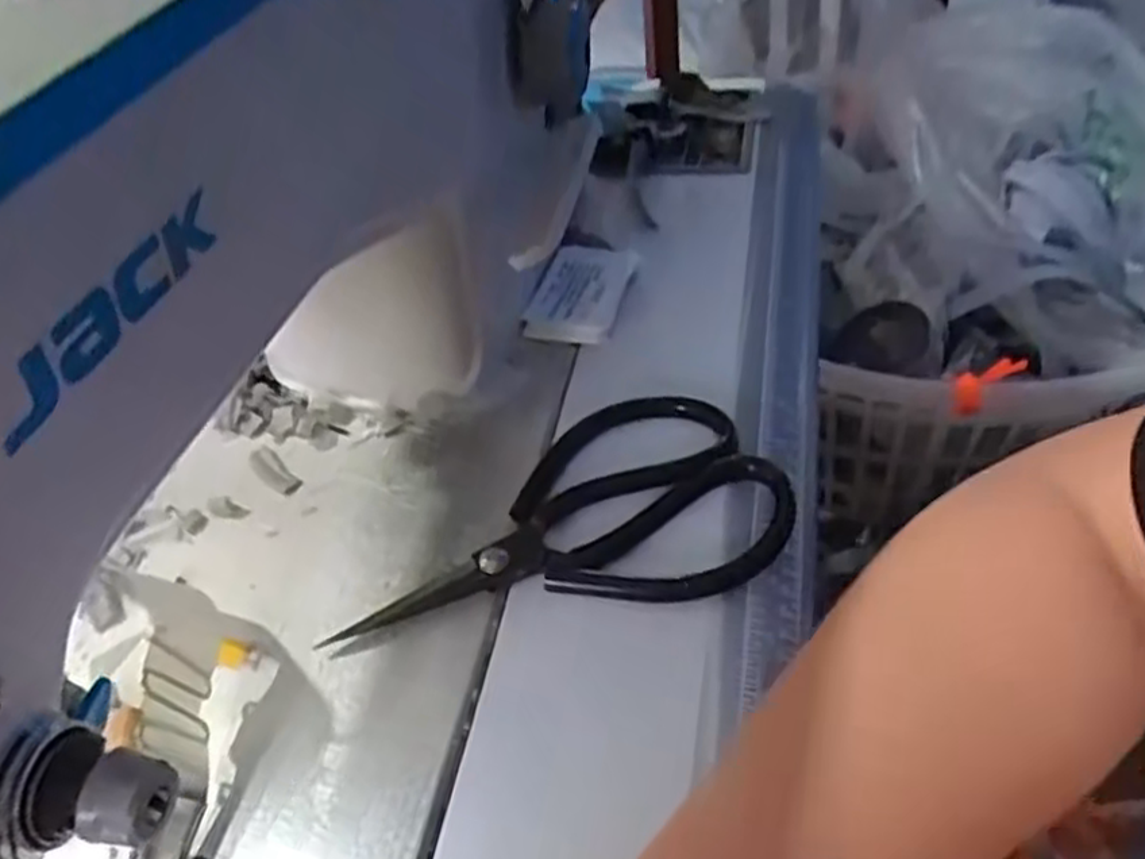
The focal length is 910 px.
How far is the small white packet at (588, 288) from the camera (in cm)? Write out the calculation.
Endpoints: (525, 336), (638, 256)
Real span ≈ 7.4 cm
Span in the image = √((638 − 525)² + (336 − 256)²) = 138 px
Distance = focal length × real span / span in the image = 910 × 7.4 / 138 = 48.8 cm
